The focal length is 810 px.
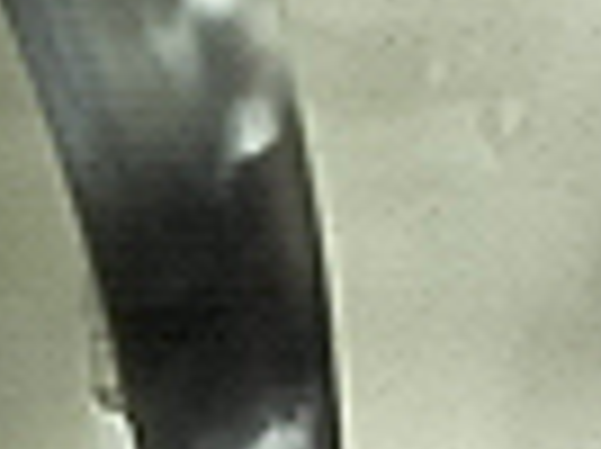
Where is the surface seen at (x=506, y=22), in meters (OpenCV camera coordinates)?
(0.185, -0.181, 0.714)

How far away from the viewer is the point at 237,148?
0.12m

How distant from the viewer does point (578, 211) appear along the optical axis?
2.420 ft

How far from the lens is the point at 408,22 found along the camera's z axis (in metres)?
0.74

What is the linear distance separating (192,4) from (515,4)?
65.0 cm

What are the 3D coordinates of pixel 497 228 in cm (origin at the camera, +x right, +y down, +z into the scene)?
(19.0, 0.4, 77.6)

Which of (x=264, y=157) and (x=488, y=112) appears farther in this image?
(x=488, y=112)

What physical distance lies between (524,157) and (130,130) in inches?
26.46

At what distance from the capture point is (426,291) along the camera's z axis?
0.82m

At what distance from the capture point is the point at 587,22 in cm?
68.7

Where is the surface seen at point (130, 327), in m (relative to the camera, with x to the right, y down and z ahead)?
(-0.027, 0.016, 0.130)

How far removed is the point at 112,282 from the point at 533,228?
0.68m

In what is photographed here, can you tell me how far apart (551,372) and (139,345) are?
73.6 cm

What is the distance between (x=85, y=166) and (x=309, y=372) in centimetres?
5.2

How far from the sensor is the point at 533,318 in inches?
31.07

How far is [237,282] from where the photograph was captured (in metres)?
0.13

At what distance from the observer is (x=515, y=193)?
0.76m

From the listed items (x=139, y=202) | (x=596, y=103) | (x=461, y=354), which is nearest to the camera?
(x=139, y=202)

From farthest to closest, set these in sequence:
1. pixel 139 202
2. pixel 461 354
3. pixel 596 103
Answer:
pixel 461 354 → pixel 596 103 → pixel 139 202

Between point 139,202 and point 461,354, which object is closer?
point 139,202

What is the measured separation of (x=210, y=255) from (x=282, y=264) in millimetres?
13

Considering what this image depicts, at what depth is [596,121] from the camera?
708 mm
